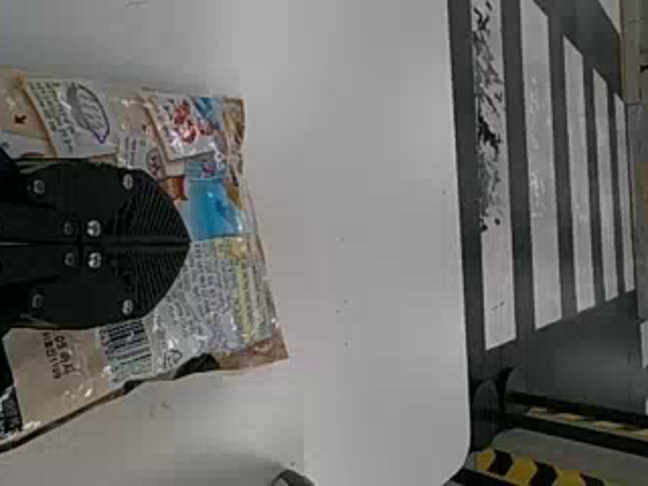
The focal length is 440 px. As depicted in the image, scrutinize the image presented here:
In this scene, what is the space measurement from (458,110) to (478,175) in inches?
14.18

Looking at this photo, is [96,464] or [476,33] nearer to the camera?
[96,464]

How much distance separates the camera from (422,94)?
1.598 feet

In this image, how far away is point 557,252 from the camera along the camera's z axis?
320.0 centimetres

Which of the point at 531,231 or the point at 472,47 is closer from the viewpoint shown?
the point at 472,47

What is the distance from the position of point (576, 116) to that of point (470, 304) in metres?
2.485

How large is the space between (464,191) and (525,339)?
1.105m

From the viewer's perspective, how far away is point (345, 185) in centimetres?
38.7

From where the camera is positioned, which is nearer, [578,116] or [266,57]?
[266,57]

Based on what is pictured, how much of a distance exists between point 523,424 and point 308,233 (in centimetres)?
208.0

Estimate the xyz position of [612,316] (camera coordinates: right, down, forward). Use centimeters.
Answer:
(286.3, 73.3, 437.2)

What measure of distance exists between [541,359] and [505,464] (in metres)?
1.036

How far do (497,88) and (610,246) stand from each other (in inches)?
110.31

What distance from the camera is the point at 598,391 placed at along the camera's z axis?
12.686 feet

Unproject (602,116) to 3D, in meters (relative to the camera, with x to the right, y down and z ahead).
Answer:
(2.790, -1.273, 4.403)

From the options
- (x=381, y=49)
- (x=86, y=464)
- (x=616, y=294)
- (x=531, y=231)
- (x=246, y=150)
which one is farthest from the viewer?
(x=616, y=294)

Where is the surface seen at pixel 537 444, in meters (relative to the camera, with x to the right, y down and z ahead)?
(1.054, 0.996, 2.173)

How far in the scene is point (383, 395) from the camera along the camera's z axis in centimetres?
41.2

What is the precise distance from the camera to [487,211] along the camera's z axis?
7.747ft

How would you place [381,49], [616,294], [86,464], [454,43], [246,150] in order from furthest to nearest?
1. [616,294]
2. [454,43]
3. [381,49]
4. [246,150]
5. [86,464]

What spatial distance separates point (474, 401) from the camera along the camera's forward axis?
2102 millimetres

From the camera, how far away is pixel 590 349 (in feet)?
12.179

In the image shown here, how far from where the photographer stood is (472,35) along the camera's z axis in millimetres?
2341
